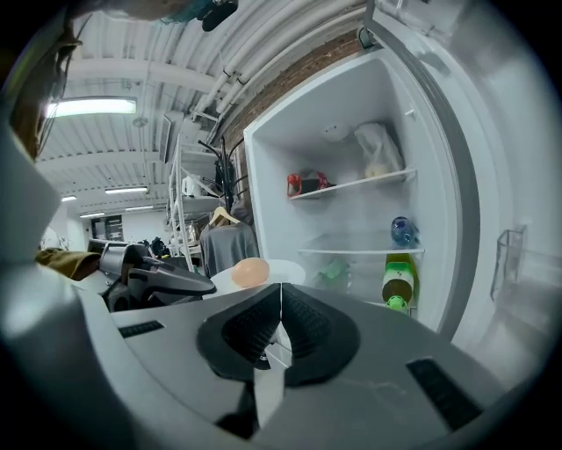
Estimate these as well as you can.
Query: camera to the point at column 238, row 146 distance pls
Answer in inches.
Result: ~52.6 inches
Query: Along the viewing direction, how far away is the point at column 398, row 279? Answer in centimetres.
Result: ~26.7 centimetres
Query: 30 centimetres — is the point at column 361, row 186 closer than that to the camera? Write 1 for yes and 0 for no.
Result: 0
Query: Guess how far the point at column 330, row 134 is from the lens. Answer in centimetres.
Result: ~41.2 centimetres
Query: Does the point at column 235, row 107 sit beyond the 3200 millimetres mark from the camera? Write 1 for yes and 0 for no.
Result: 0
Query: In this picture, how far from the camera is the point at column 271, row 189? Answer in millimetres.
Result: ~438 millimetres
